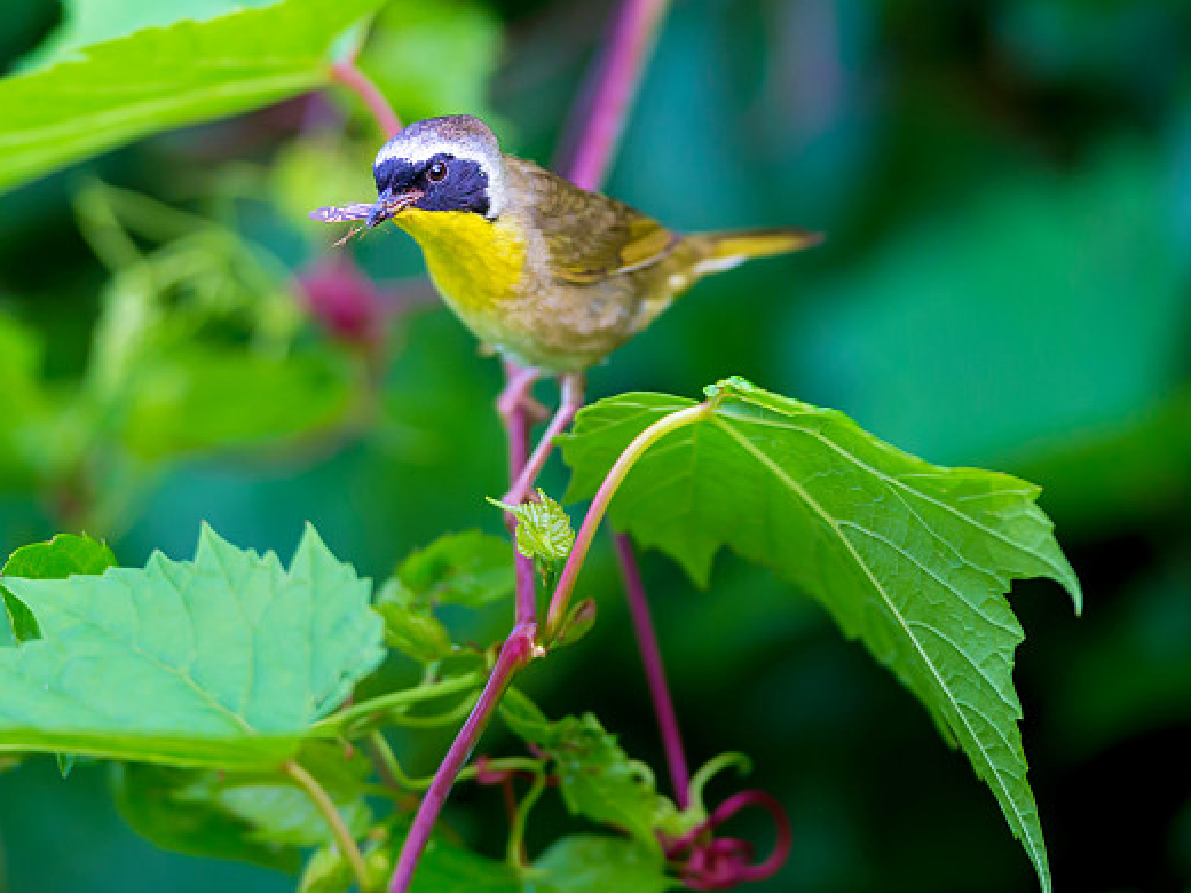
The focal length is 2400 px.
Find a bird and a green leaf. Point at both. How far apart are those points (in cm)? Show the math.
Bird: at (541, 253), depth ≈ 52.1 cm
Green leaf: at (81, 111), depth ≈ 54.1 cm
Gap across the image ≈ 10.7 cm
Depth gap = 54.1 − 52.1 = 2.0 cm
Straight-line distance = √(gap across the image² + depth gap²) = √(10.7² + 2.0²) = 10.9 cm
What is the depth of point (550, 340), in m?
0.522
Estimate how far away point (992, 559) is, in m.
0.423
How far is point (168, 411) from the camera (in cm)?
67.5
